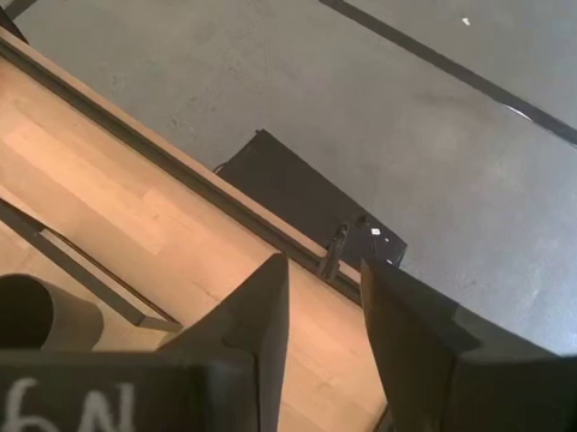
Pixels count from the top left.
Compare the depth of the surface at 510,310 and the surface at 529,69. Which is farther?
The surface at 529,69.

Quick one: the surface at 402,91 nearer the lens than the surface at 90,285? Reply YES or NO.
NO.

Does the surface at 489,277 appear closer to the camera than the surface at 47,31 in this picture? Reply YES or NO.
YES.

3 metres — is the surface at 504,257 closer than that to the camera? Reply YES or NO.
YES.

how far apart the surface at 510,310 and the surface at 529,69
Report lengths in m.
Around 1.11 metres.

